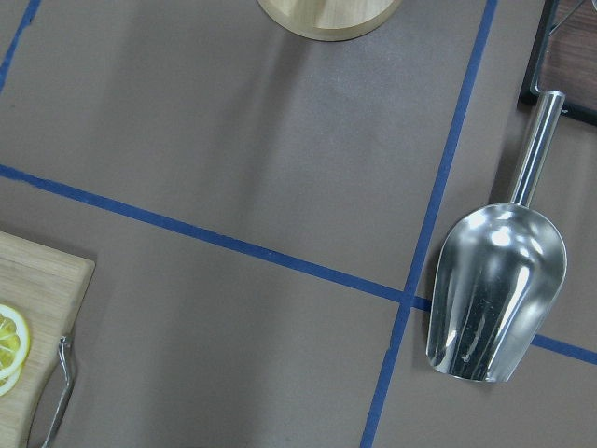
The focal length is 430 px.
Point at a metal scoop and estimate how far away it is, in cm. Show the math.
Pixel: (500, 274)
Opposite edges: (468, 215), (566, 264)
Size in pixels = √((566 − 468)² + (264 − 215)²) = 110 px
Real size ≈ 8.1 cm
Distance = focal length × real size ÷ size in pixels = 430 × 8.1 ÷ 110 = 31.7 cm
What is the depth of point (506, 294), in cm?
33.1
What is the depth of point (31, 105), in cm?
37.7
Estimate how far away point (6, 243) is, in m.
0.35
